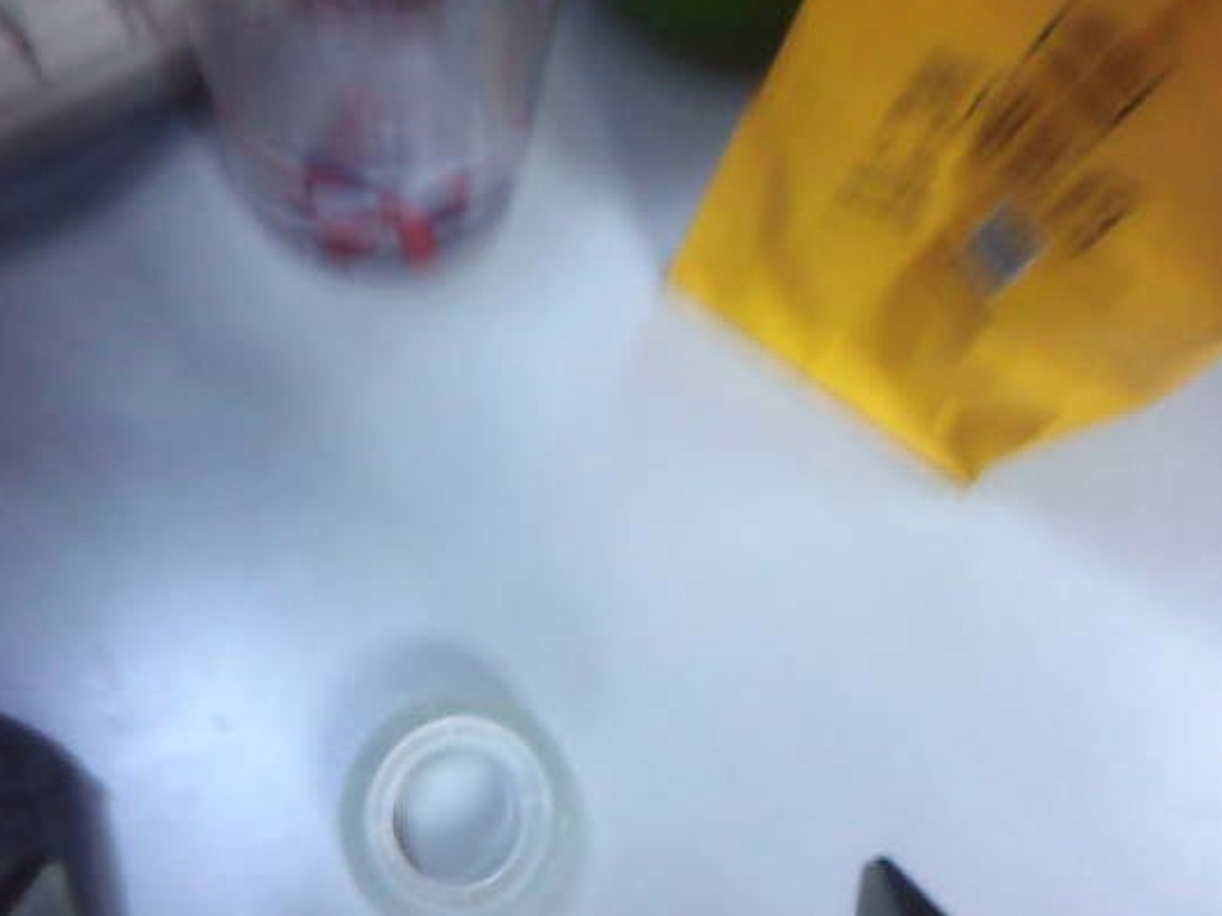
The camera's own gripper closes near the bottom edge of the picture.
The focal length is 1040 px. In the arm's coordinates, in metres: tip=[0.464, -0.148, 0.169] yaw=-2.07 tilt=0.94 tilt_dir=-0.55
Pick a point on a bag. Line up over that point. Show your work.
Bag: pixel (999, 201)
Going straight down, the gripper lands at: (459, 908)
Error right in the image ≈ 0.090 m
Error up in the image ≈ 0.119 m
Image right, in the arm's axes = (cos(yaw), sin(yaw)) = (cos(-2.07), sin(-2.07)) = (-0.479, -0.878)
Image up, in the arm's axes = (-sin(yaw), cos(yaw)) = (0.878, -0.479)
Move = error right × image right + error up × image up = 0.090 × (-0.479, -0.878) + 0.119 × (0.878, -0.479) = (0.061, -0.136) m
Goal = tip + move = (0.464, -0.148) + (0.061, -0.136) = (0.525, -0.284) m
Distance to move = √(0.061² + (-0.136)²) = 0.149 m
Lined up before the move (within 0.02 m)? 0.149 ≥ 0.02, so no
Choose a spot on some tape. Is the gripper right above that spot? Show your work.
Tape: pixel (463, 822)
Going straight down, the gripper lands at: (459, 908)
Error right in the image ≈ -0.001 m
Error up in the image ≈ 0.017 m
Image right, in the arm's axes = (cos(yaw), sin(yaw)) = (cos(-2.07), sin(-2.07)) = (-0.479, -0.878)
Image up, in the arm's axes = (-sin(yaw), cos(yaw)) = (0.878, -0.479)
Move = error right × image right + error up × image up = -0.001 × (-0.479, -0.878) + 0.017 × (0.878, -0.479) = (0.015, -0.007) m
Goal = tip + move = (0.464, -0.148) + (0.015, -0.007) = (0.479, -0.155) m
Distance to move = √(0.015² + (-0.007)²) = 0.017 m
Lined up (within 0.02 m)? 0.017 < 0.02, so yes
